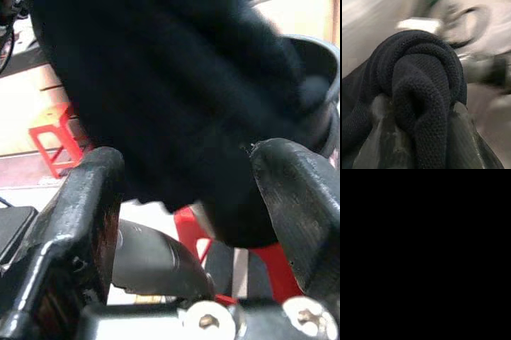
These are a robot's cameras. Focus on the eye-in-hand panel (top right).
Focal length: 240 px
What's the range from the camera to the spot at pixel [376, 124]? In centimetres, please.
About 7.4 cm from the camera.
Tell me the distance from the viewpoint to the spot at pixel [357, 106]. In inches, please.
Approximately 4.1 in.
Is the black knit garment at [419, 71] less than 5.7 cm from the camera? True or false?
False
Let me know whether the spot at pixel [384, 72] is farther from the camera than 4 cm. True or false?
True
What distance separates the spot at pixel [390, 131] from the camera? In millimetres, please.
I'd estimate 67 mm.
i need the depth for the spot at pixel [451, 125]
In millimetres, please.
72 mm.
